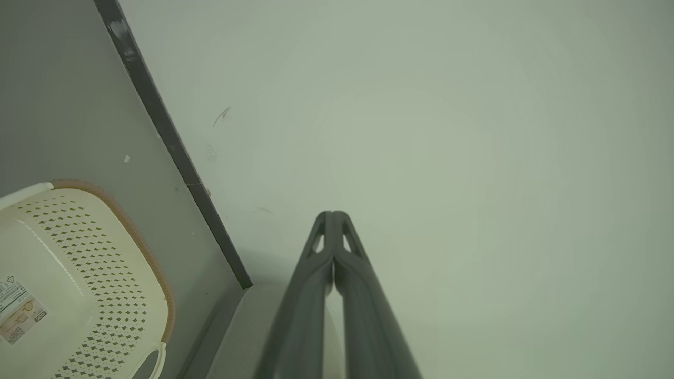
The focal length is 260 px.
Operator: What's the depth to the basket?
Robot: About 384 millimeters
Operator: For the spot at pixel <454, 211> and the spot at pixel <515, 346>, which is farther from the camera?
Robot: The spot at pixel <515, 346>
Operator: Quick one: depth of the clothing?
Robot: No clothing in view, so I can't say.
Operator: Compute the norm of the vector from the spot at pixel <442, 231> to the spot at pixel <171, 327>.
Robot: About 589 millimeters
